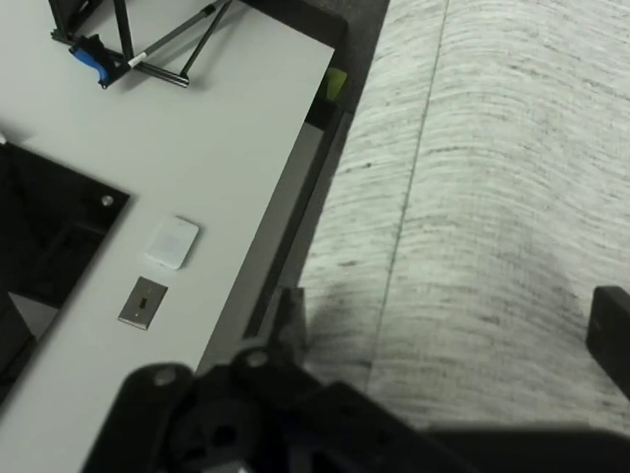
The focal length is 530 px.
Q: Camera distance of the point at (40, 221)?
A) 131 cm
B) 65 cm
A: A) 131 cm
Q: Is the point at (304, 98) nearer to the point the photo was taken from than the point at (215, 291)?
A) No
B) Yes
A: A) No
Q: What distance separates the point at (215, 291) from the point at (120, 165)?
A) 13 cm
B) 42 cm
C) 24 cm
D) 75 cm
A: B) 42 cm
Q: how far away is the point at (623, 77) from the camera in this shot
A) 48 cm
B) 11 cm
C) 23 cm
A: C) 23 cm
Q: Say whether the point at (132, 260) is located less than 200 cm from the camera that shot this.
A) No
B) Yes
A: B) Yes
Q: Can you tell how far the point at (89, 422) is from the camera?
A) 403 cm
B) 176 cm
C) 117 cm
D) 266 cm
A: C) 117 cm
